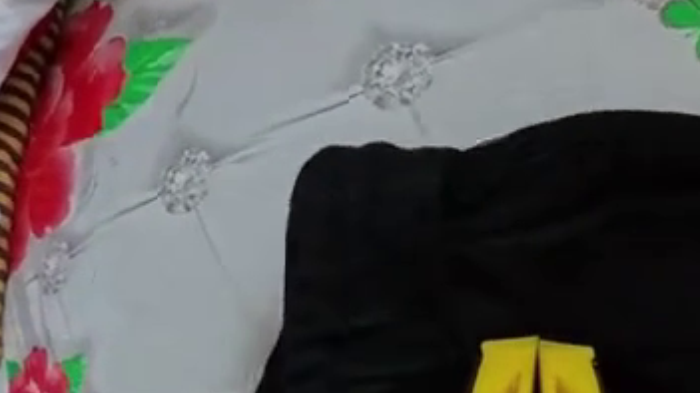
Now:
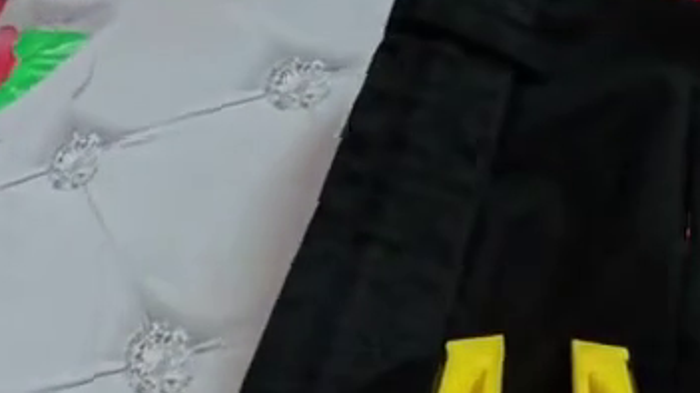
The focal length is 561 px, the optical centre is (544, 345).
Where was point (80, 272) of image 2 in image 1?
[197, 297]
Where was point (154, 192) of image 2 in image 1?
[260, 211]
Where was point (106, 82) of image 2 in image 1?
[209, 91]
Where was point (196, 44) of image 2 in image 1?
[292, 39]
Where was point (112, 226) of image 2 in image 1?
[223, 249]
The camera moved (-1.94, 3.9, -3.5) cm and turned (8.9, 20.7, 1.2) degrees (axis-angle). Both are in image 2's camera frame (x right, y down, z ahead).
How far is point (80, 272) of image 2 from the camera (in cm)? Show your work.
Match in image 1: (197, 297)
Lens distortion: too large to triangulate
Estimated depth ≈ 17.1 cm
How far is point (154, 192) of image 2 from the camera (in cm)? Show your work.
Match in image 1: (260, 211)
Lens distortion: too large to triangulate
Estimated depth ≈ 18.4 cm
